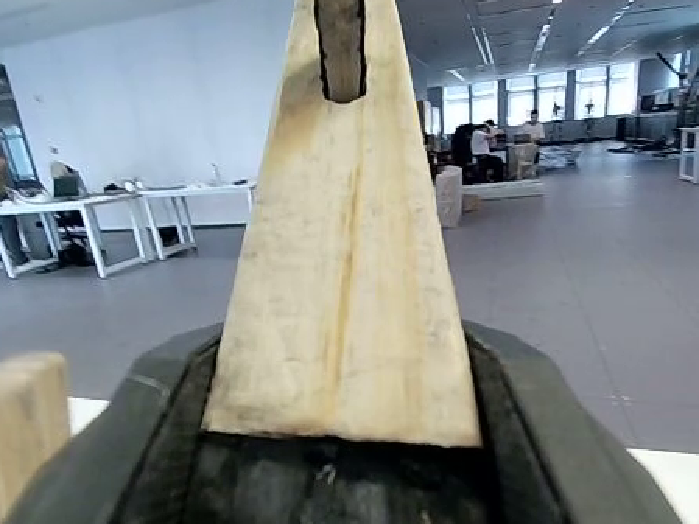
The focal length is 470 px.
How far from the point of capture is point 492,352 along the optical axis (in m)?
0.073

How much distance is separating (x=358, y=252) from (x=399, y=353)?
2.2 cm

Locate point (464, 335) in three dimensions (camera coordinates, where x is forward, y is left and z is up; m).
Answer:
(0.081, -0.020, -0.013)

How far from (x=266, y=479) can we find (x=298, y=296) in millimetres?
31

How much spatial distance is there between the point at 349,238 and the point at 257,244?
1.8 cm

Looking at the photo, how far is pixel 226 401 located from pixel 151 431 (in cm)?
1.4

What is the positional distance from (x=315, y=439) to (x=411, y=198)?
0.050 meters

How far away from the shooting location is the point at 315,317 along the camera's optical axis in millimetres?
80

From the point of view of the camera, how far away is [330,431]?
0.068m

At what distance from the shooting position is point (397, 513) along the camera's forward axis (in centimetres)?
6.3

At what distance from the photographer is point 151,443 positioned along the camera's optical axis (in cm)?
5.8

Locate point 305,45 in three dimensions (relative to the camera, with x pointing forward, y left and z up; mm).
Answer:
(125, 11, 54)

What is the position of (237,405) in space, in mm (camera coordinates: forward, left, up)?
(72, 17, -22)

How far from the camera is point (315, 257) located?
0.087 m

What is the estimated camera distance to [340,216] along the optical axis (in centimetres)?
9.3

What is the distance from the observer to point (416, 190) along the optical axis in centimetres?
9.6

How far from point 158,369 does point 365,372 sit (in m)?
0.031

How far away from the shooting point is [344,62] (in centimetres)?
10.8
